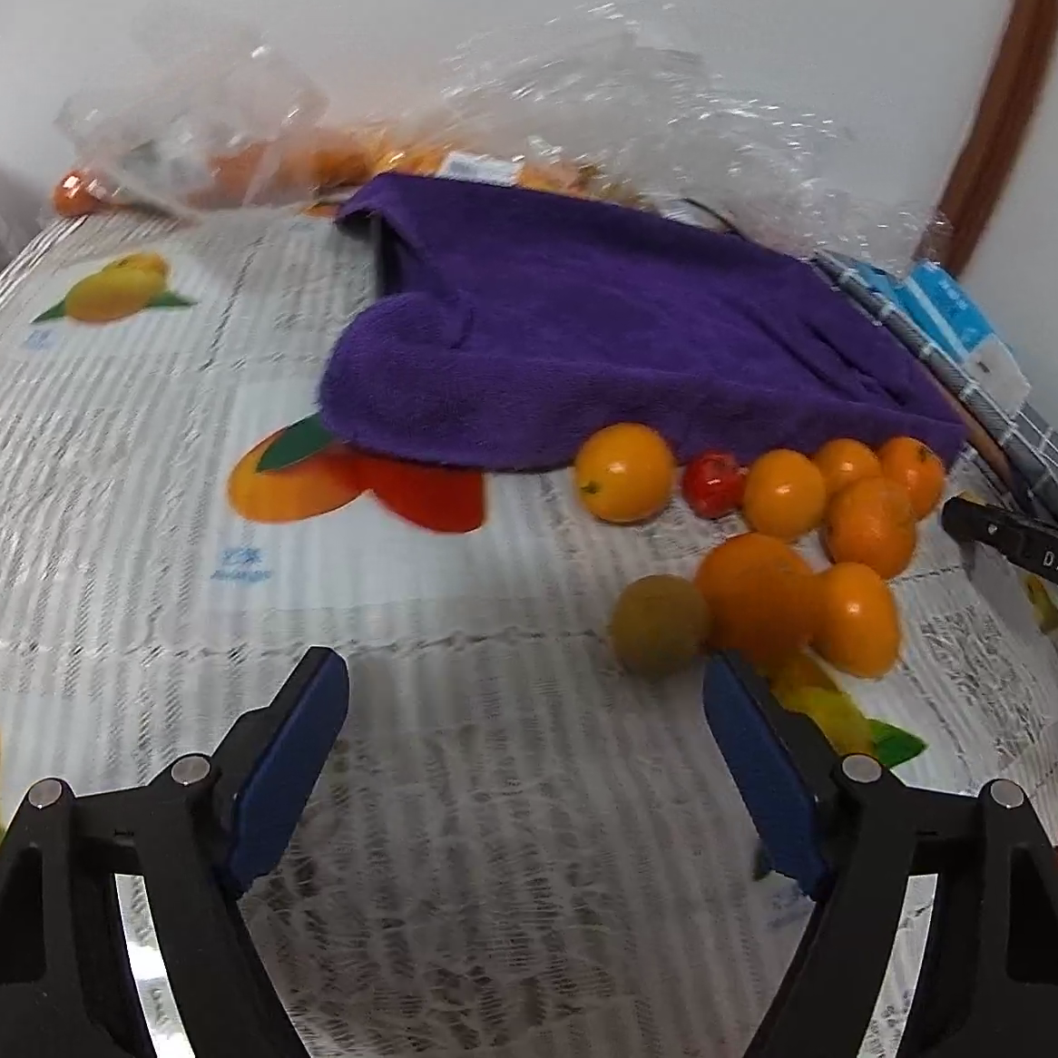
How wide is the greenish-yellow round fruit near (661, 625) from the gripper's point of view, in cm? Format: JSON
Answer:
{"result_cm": 2.8}
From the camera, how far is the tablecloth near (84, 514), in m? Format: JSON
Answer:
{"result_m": 0.130}
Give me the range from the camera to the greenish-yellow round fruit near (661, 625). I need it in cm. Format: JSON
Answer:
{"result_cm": 13.6}
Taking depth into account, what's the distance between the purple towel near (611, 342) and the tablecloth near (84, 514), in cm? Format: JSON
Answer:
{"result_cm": 22.9}
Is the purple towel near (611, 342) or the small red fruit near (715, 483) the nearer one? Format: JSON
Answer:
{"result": "small red fruit"}
